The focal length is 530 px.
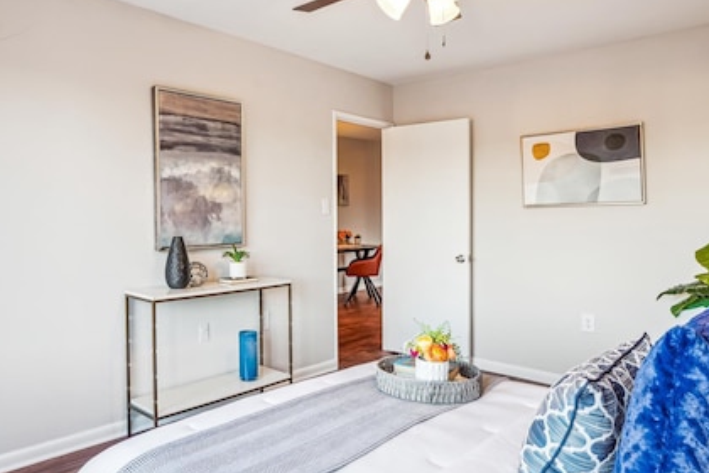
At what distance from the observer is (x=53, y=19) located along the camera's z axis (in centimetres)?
247

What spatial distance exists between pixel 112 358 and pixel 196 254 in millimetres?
773

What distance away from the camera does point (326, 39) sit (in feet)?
11.6

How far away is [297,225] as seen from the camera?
3.92 metres

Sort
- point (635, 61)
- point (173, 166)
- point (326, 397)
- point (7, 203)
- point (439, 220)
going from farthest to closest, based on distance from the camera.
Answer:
point (439, 220), point (635, 61), point (173, 166), point (7, 203), point (326, 397)

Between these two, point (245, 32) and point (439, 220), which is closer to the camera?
point (245, 32)

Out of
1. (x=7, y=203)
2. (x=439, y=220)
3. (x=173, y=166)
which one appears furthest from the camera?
(x=439, y=220)

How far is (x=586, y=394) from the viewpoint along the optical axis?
4.21ft

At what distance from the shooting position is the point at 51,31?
247 centimetres

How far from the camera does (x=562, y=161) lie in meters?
3.99

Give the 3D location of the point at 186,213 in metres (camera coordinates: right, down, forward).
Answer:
(-1.01, -0.14, 3.10)

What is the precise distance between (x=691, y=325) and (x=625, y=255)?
2.68 metres

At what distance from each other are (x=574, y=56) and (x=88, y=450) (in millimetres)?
3986

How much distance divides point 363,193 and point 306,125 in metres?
4.75

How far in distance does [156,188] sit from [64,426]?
1.34 meters

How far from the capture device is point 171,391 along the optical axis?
120 inches

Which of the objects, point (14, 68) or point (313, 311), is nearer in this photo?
point (14, 68)

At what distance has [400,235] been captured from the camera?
4.65 m

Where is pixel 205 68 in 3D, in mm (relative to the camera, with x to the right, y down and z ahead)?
(-941, -1054, 3224)

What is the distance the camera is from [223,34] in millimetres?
3324

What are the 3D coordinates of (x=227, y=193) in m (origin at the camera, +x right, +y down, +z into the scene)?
(-0.82, -0.28, 3.34)

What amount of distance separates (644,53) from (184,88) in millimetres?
2978

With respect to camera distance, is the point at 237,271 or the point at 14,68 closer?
the point at 14,68
